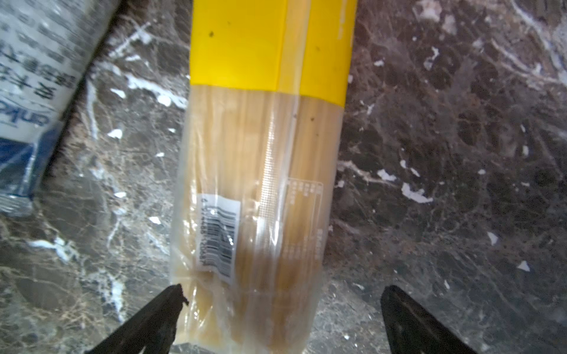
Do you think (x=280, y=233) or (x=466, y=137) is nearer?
(x=280, y=233)

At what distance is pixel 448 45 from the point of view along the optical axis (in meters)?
0.118

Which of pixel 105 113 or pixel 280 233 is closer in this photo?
pixel 280 233

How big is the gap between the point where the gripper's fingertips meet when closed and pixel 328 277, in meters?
0.048

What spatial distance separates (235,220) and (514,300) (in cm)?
18.9

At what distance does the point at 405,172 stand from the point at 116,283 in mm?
198

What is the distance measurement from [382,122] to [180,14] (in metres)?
0.134

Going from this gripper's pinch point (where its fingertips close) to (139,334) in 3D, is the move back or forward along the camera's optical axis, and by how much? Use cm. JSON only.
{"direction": "back", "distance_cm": 2.6}

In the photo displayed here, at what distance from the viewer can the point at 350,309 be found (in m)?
0.131

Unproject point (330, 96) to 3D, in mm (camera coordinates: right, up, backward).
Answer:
(22, 36, -88)

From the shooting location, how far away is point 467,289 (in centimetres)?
13.0

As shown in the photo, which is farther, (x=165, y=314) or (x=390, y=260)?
(x=390, y=260)

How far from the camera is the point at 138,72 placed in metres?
0.118

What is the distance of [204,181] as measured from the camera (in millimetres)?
88

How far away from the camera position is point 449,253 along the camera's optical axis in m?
0.128

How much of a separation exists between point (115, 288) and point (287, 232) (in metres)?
0.127

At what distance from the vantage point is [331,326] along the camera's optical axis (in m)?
0.132

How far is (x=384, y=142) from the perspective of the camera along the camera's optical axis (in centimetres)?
12.3

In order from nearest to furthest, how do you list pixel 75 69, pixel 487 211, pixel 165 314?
pixel 165 314 → pixel 75 69 → pixel 487 211

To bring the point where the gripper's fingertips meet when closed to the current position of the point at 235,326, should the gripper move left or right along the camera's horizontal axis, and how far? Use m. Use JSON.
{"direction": "left", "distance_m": 0.020}

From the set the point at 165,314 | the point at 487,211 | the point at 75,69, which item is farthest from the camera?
the point at 487,211

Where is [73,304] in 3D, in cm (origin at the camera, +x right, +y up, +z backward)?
(-13.7, -7.5, -13.0)

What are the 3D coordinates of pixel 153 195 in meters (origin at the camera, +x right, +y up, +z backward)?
(-0.081, -0.007, -0.125)

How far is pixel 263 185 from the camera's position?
86 mm

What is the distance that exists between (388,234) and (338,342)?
0.076 m

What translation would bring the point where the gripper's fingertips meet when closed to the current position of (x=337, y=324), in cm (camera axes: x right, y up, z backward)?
(3.8, -3.7, -3.7)

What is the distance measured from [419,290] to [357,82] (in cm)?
13.2
